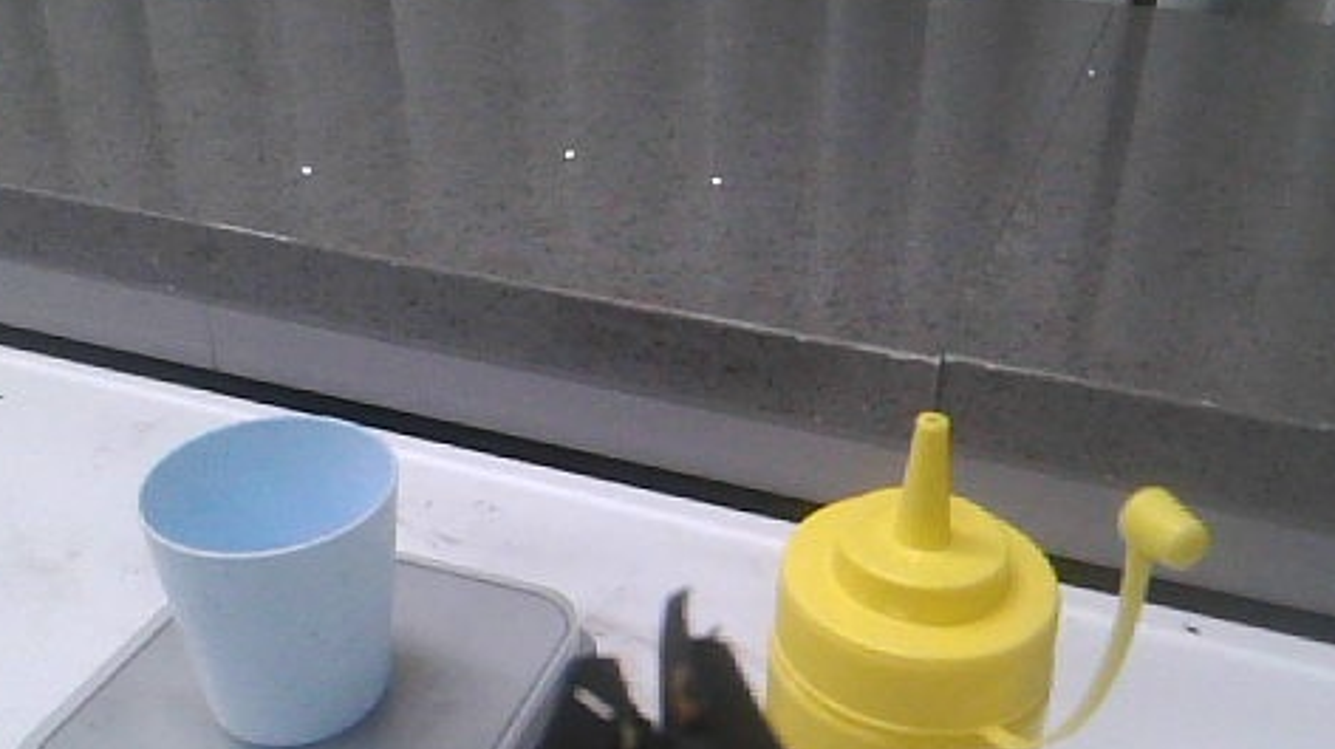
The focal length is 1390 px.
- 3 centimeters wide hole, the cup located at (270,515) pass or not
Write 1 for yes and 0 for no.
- 0
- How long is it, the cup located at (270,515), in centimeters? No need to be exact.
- close to 10 centimeters
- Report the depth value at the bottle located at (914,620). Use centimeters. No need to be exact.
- About 29 centimeters.
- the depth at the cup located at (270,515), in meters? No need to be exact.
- The cup located at (270,515) sits about 0.43 meters away.
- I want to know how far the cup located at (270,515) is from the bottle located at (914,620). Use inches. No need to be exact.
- I'd say 9 inches.
